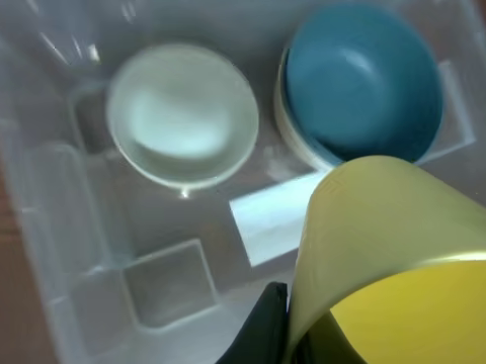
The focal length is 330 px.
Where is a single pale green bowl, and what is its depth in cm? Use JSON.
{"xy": [182, 113], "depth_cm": 31.5}
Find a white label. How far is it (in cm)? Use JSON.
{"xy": [273, 219], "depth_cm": 35.6}
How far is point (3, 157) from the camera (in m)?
0.175
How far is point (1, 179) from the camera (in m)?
0.283
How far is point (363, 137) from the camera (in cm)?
37.0
